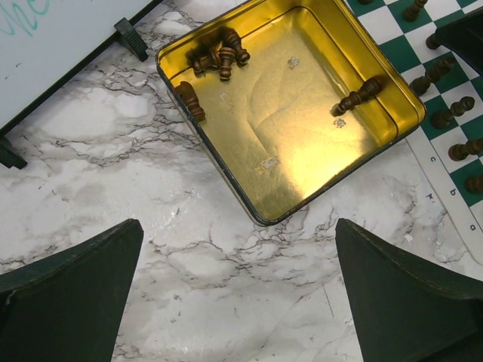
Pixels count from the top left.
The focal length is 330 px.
Please report the left/right offset of the gold tin at <293, 151> from the gripper. Answer in m. Positive means left.
-0.046
how much further forward from the fingertips to the gold tin at <293, 151>
Answer in m.
0.143
